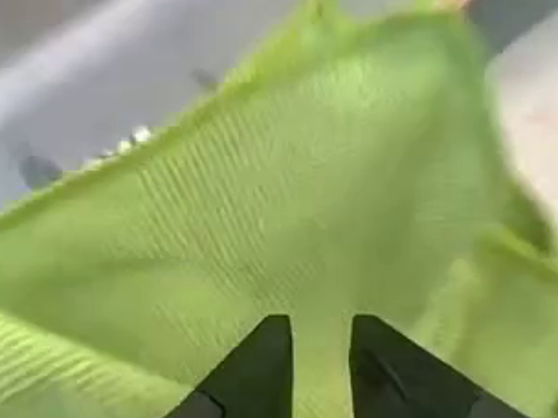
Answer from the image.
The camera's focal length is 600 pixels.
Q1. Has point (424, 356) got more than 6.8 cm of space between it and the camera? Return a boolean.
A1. True

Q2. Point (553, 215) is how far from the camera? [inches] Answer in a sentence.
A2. The depth of point (553, 215) is 9.4 in.

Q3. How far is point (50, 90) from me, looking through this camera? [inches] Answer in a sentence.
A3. The z-distance from the camera to point (50, 90) is 11.5 in.

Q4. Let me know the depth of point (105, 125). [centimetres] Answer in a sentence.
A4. The camera sees point (105, 125) at a depth of 28.0 cm.

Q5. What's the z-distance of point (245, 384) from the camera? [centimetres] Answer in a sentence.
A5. Measured from the camera, point (245, 384) is 7.5 cm away.

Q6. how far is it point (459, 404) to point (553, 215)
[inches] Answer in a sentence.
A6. The distance of point (459, 404) from point (553, 215) is about 7.5 in.

